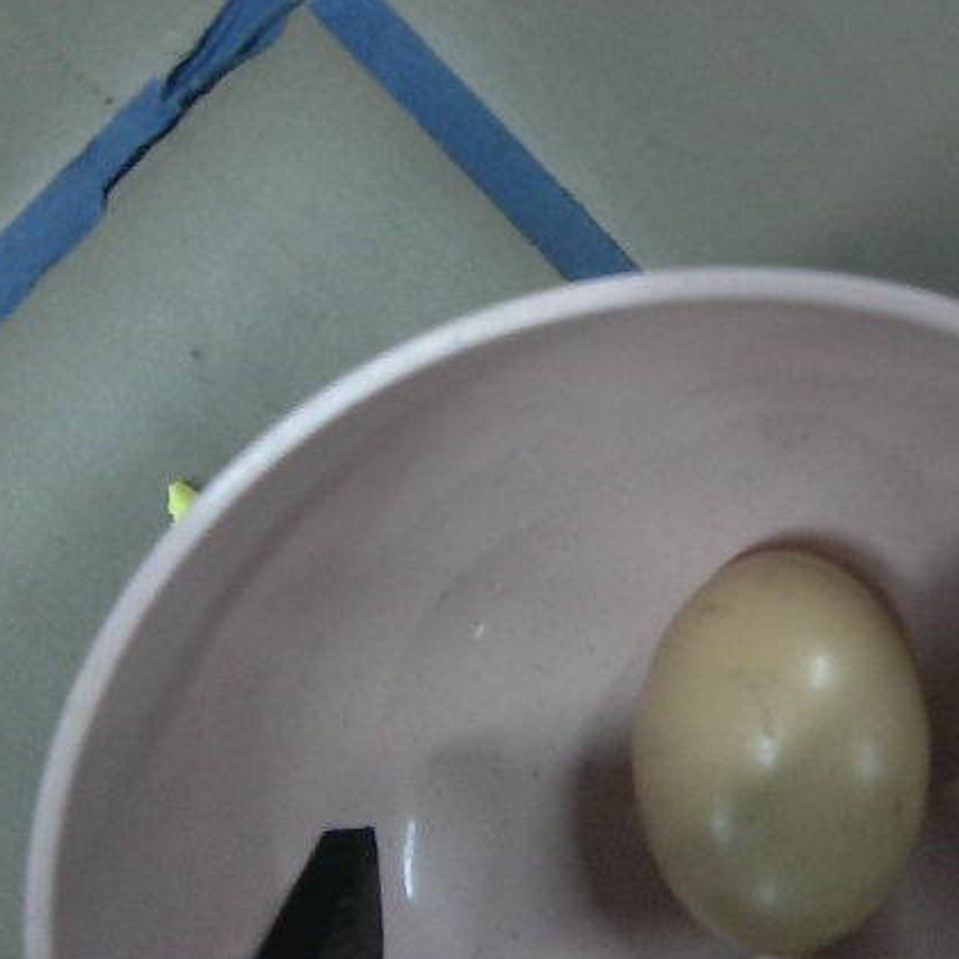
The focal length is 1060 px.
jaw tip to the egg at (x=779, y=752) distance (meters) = 0.031
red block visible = Nope.
